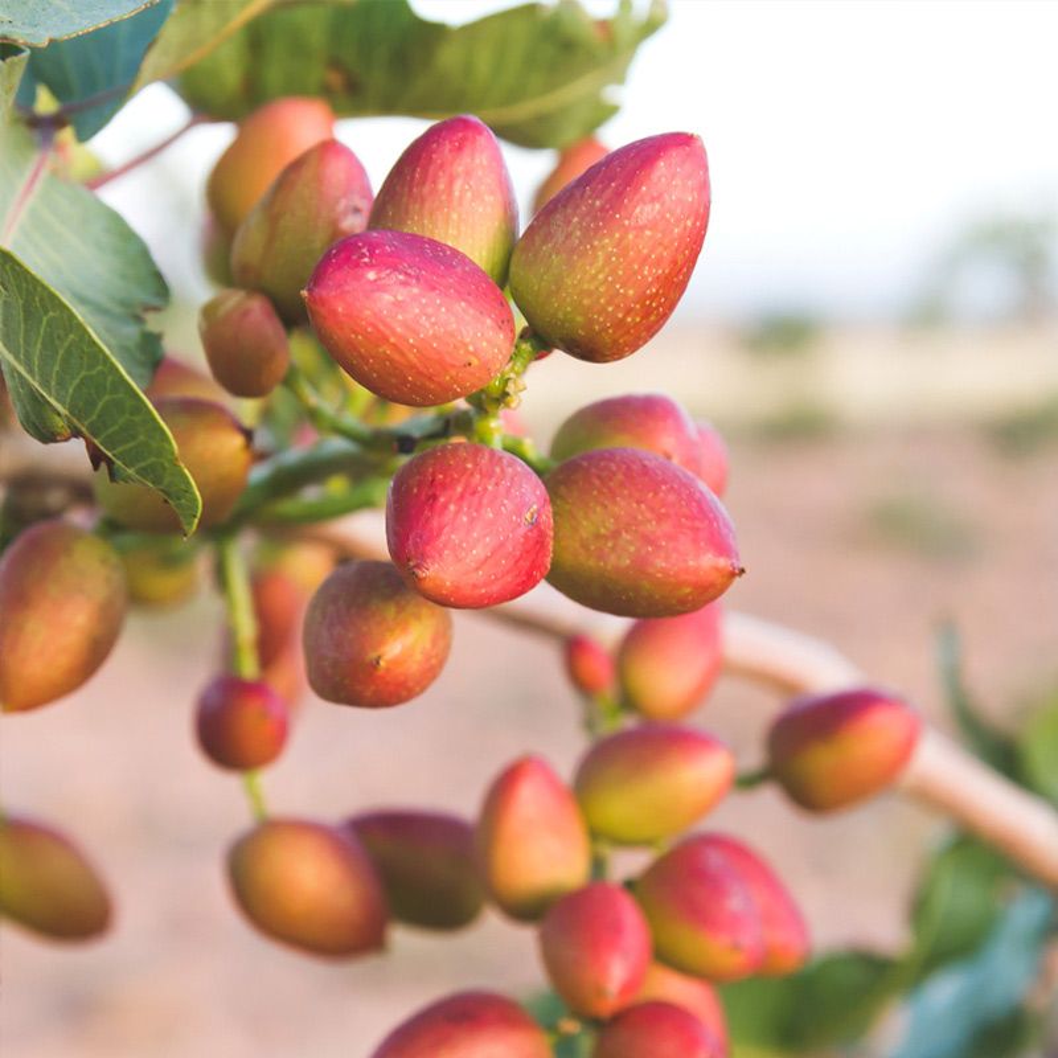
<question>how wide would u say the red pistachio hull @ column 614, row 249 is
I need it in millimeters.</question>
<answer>15 millimeters</answer>
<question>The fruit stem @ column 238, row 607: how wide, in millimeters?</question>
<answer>3 millimeters</answer>
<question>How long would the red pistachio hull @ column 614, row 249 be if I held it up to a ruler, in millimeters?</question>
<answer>24 millimeters</answer>
